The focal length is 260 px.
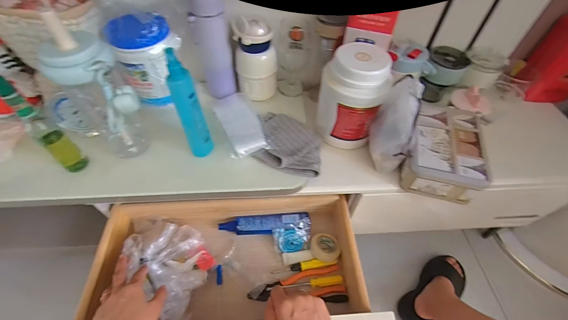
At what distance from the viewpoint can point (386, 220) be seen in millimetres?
908

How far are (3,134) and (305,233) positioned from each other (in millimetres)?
652

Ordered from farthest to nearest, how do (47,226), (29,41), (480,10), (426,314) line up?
(47,226), (426,314), (480,10), (29,41)

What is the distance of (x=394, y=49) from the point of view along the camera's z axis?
542mm

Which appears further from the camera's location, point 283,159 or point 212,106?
point 212,106

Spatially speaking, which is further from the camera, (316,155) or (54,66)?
(316,155)

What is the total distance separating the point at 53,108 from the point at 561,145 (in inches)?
44.82

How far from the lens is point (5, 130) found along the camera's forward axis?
542mm

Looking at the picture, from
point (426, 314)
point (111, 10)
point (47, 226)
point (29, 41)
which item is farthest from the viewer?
point (47, 226)

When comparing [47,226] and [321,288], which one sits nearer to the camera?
[321,288]

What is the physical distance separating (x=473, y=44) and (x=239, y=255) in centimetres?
73.0

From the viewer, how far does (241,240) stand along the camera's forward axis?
60.5 centimetres

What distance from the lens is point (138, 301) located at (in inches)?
15.54

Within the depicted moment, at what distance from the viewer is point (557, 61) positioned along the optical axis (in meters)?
0.603

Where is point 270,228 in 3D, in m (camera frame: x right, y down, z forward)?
(-0.031, 0.152, 0.593)

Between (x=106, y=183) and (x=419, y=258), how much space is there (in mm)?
933

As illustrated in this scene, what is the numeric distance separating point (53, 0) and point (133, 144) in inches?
10.27

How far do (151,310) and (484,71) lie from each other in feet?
2.645

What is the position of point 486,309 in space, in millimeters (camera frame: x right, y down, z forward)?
(598, 443, 783)

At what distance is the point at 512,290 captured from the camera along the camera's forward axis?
0.797m

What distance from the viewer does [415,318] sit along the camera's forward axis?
0.700 meters

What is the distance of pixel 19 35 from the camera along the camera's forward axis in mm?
409

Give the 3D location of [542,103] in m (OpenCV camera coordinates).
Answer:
(0.687, -0.149, 0.703)
